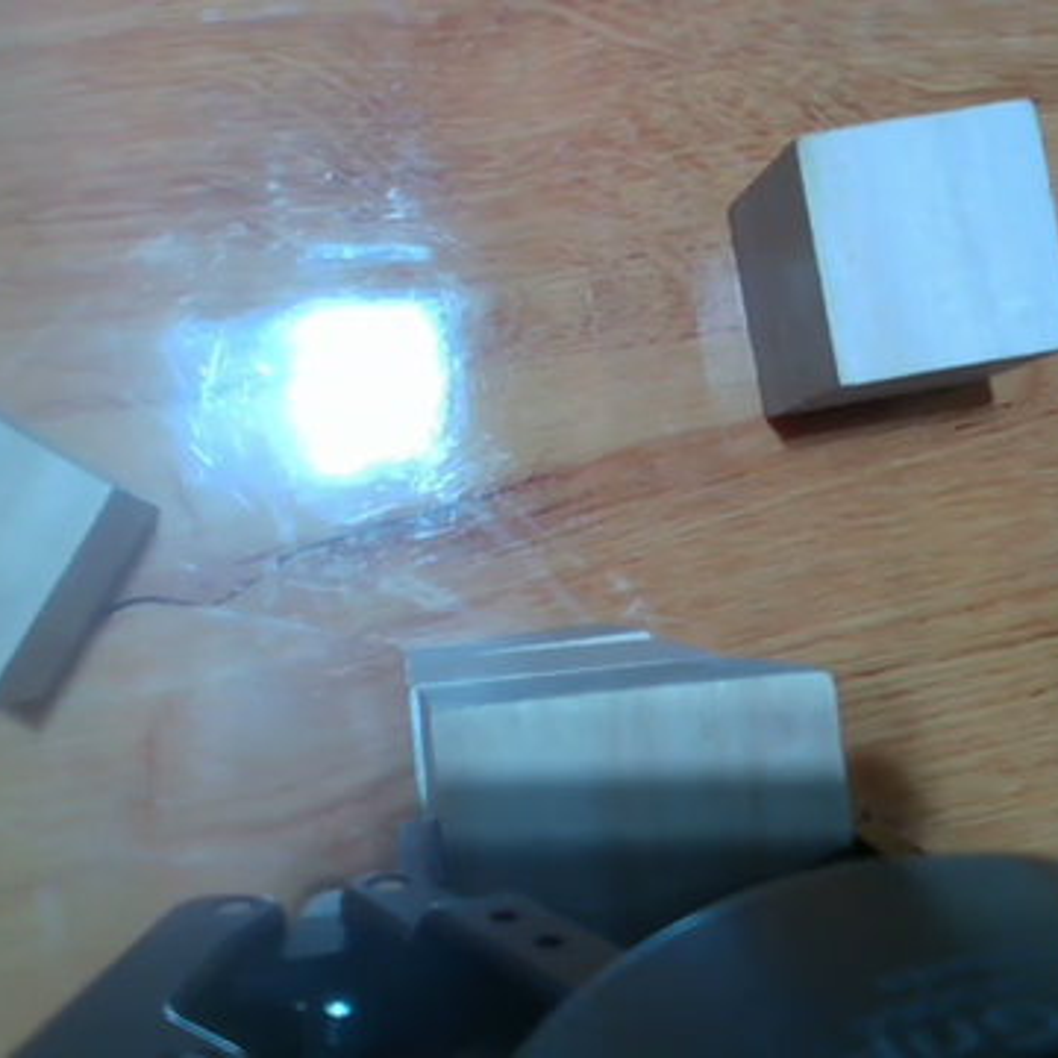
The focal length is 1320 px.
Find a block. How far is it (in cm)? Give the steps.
Pixel: (903, 274)
Opposite edges: (740, 285), (1056, 227)
Size in the image = sqrt((1056 - 740)**2 + (285 - 227)**2) = 321 px
Physical size ~ 7.8 cm
Depth = focal length * physical size / size in the image = 1320 * 7.8 / 321 = 32.1 cm
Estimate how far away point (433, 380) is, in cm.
36.8
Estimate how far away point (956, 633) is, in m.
0.369
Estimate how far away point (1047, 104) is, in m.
0.376
